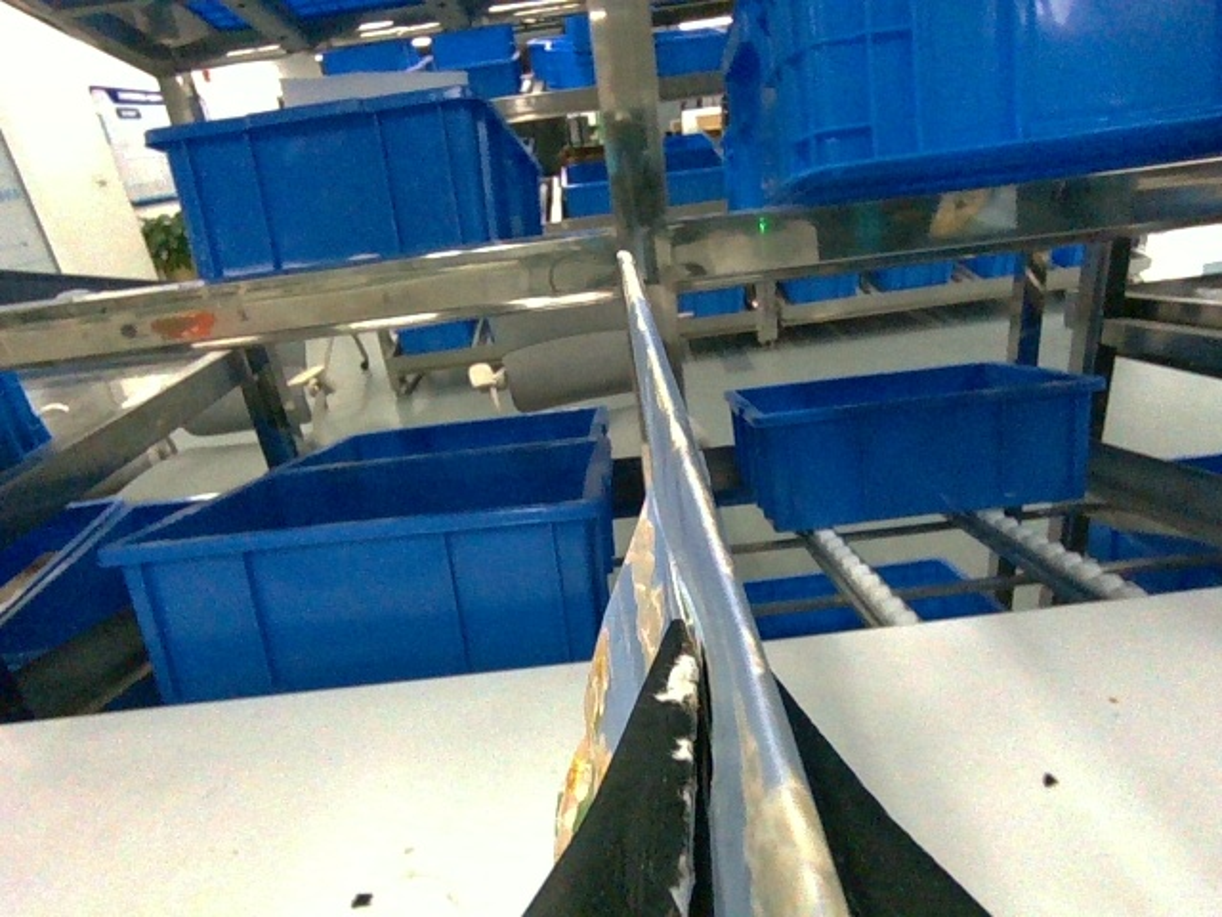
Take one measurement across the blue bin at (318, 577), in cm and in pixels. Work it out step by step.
Real size ≈ 44.1 cm
Endpoints: (134, 598), (601, 547)
Apparent size = √((601 − 134)² + (598 − 547)²) = 470 px
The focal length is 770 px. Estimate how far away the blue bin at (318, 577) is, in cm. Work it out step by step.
Depth = focal length × real size / apparent size = 770 × 44.1 / 470 = 72.2 cm
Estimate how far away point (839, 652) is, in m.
0.63
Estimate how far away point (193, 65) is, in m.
1.10
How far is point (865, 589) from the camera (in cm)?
86.0
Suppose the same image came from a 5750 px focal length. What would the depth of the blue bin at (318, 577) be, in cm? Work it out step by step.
Depth = focal length × real size / apparent size = 5750 × 44.1 / 470 = 539.5 cm
